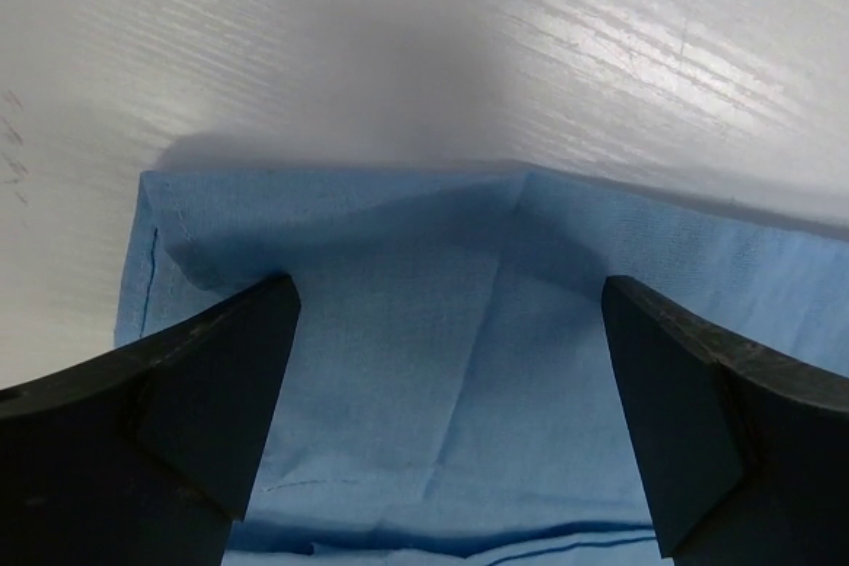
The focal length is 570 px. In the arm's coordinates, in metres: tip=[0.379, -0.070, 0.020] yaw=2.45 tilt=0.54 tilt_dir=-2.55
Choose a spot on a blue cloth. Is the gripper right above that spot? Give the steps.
Blue cloth: pixel (481, 275)
Going straight down, the gripper lands at: (446, 283)
Error right in the picture ≈ 0.009 m
Error up in the picture ≈ 0.002 m
Picture right, in the arm's axes = (cos(yaw), sin(yaw)) = (cos(2.45), sin(2.45)) = (-0.770, 0.638)
Picture up, in the arm's axes = (-sin(yaw), cos(yaw)) = (-0.638, -0.770)
Move = error right × picture right + error up × picture up = 0.009 × (-0.770, 0.638) + 0.002 × (-0.638, -0.770) = (-0.008, 0.004) m
Target = tip + move = (0.379, -0.070) + (-0.008, 0.004) = (0.371, -0.066) m
Length of the move = √((-0.008)² + 0.004²) = 0.009 m
Lined up (within 0.02 m)? 0.009 < 0.02, so yes
